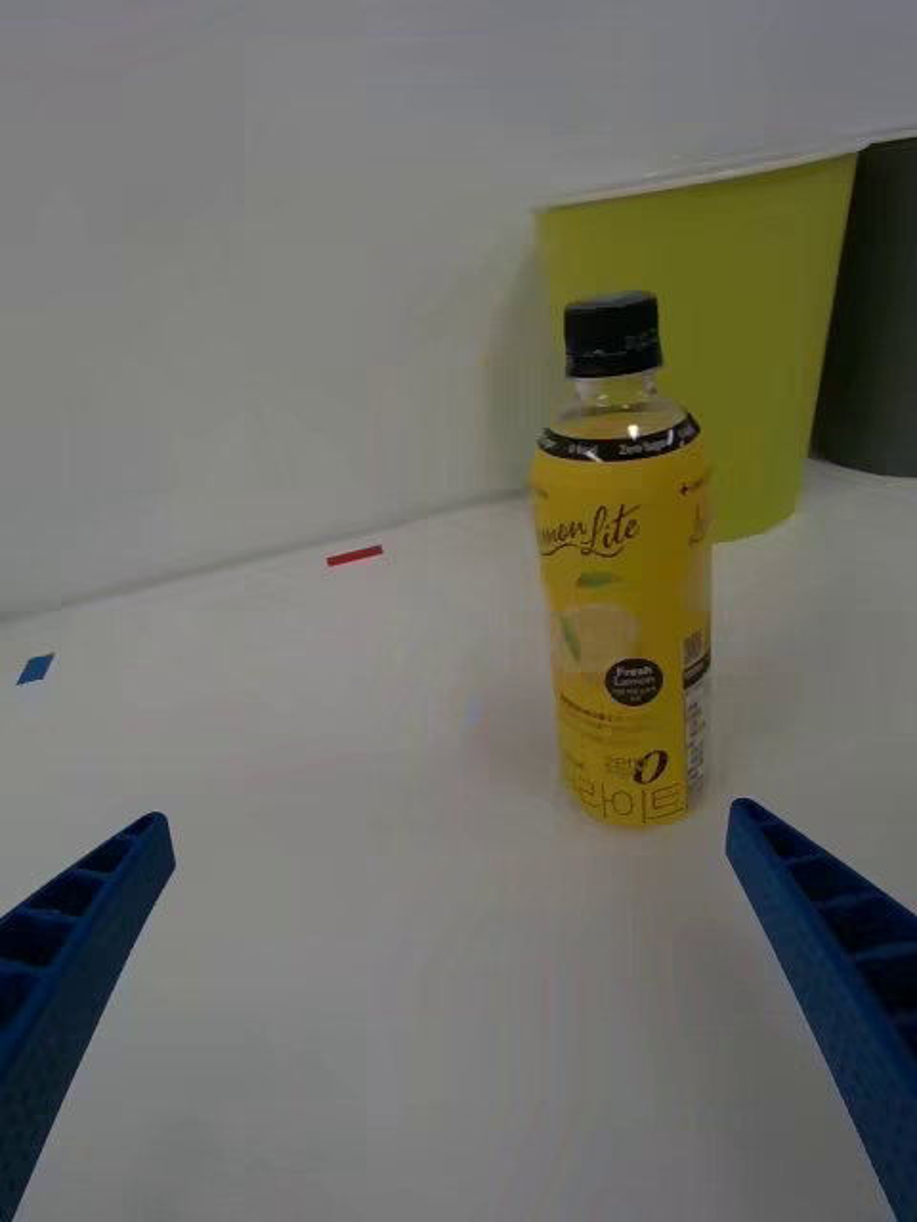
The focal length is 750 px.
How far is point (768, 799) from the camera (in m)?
0.317
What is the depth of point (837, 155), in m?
0.405
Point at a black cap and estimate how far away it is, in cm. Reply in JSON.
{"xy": [619, 333], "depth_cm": 23.1}
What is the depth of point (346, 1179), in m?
0.217
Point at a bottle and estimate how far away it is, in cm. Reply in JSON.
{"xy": [621, 493], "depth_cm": 24.1}
